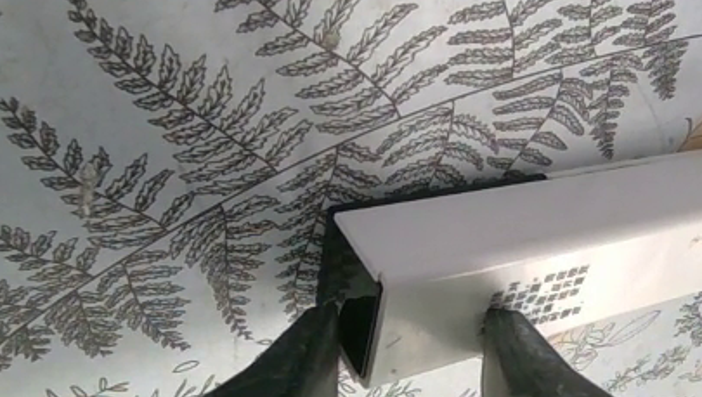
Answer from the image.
(1) From the viewpoint of this shot, is the spot at pixel <0, 314> under 220 mm away?
Solution: yep
(2) Need depth of the spot at pixel <604, 253> from the camera. [mm] No need to be exact. Leave out the unit.
Solution: 147
(3) Not the pixel distance, the real one: how far is the spot at pixel <0, 314> from the spot at pixel <172, 149> in mm? No need to be exact. Leave out the unit.
Solution: 40
(4) How far is the spot at pixel <482, 49> from me, looking through this camera in mm? No need to be exact. Leave out the unit.
Solution: 137
